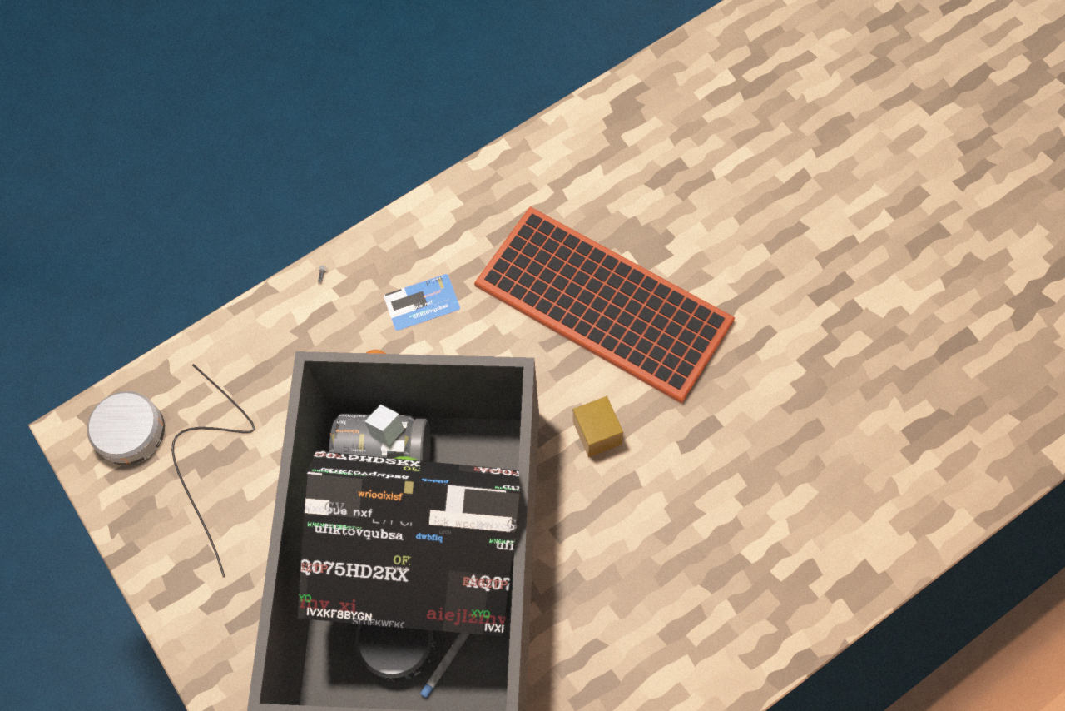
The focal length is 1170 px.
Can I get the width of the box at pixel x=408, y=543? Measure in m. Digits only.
0.21

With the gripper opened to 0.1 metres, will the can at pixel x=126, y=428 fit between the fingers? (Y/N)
Y

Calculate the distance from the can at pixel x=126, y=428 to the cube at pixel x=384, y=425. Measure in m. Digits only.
0.33

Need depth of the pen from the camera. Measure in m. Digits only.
1.29

